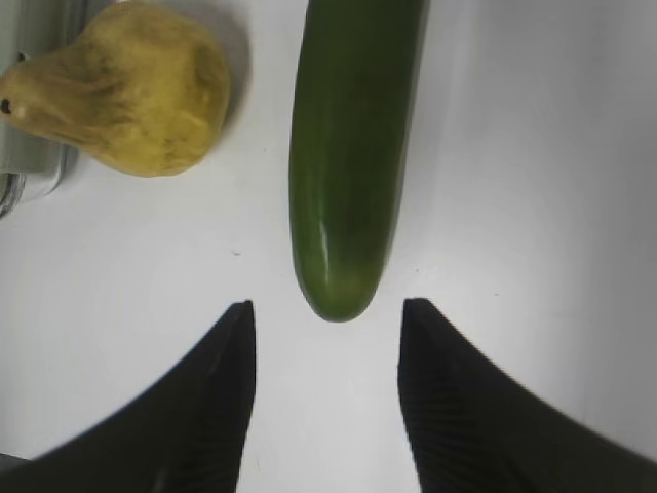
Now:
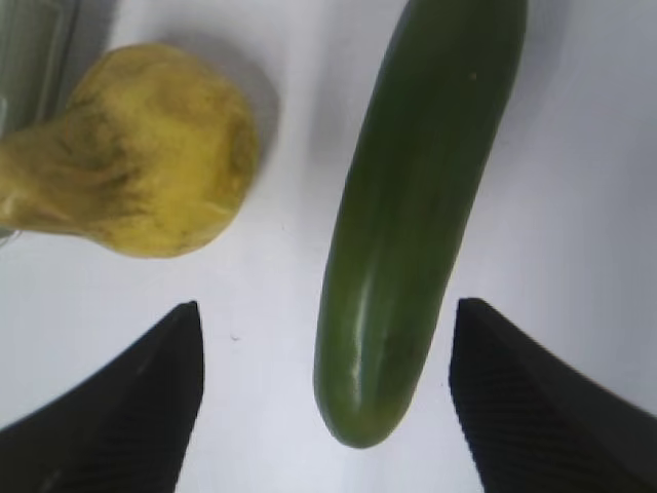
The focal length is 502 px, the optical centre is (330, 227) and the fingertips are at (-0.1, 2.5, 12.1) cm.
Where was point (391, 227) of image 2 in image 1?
[335, 110]
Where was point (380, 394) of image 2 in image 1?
[347, 263]
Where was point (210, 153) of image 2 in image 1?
[178, 68]
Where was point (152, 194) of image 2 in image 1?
[134, 103]
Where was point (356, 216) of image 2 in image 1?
[305, 107]
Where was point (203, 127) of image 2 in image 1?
[171, 49]
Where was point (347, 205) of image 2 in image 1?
[297, 103]
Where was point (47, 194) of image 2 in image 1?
[49, 96]
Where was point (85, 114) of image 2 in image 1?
[79, 45]
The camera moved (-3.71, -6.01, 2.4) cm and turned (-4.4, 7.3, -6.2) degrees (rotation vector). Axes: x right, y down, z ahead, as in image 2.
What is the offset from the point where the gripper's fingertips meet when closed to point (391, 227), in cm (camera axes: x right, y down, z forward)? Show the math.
Same point in image 1: (335, 110)
Lens distortion: small
With the camera's turn undone = (335, 110) rotated by (4.4, -7.3, 6.2) degrees = (285, 66)
Parallax in y = 66 - 227 = -161 px
Pixels from centre = 66 - 227 = -161 px
Depth = (focal length · move down - pixels from centre · move ahead) / parallax = (502 · (-6.01) - (-161) · 2.4) / (-161) = (-3017.02 - (-386.4)) / (-161) = -2630.62 / (-161) = 16.3 cm
Right of the camera = (x - centre x) · depth / focal length = (391 - 330) · 16.3 / 502 = 2.0 cm
Down from the camera = (y - centre y) · depth / focal length = (227 - 227) · 16.3 / 502 = 0.0 cm
From the fingertips = (right, down, depth) - fingertips = (2.0, 0.0, 16.3) - (-0.1, 2.5, 12.1) = (2.1, -2.5, 4.2) cm
If I closed now, would that point be between the fingertips? no
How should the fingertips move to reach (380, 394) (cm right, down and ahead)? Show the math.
Same point in image 1: (347, 263)
Lens distortion: small
With the camera's turn undone = (347, 263) rotated by (4.4, -7.3, 6.2) degrees = (281, 223)
Parallax in y = 223 - 394 = -171 px
Pixels from centre = 223 - 227 = -4 px
Depth = (focal length · move down - pixels from centre · move ahead) / parallax = (502 · (-6.01) - (-4) · 2.4) / (-171) = (-3017.02 - (-9.6)) / (-171) = -3007.42 / (-171) = 17.6 cm
Right of the camera = (x - centre x) · depth / focal length = (380 - 330) · 17.6 / 502 = 1.8 cm
Down from the camera = (y - centre y) · depth / focal length = (394 - 227) · 17.6 / 502 = 5.9 cm
From the fingertips = (right, down, depth) - fingertips = (1.8, 5.9, 17.6) - (-0.1, 2.5, 12.1) = (1.9, 3.4, 5.5) cm
If I closed now, would that point be between the fingertips? no
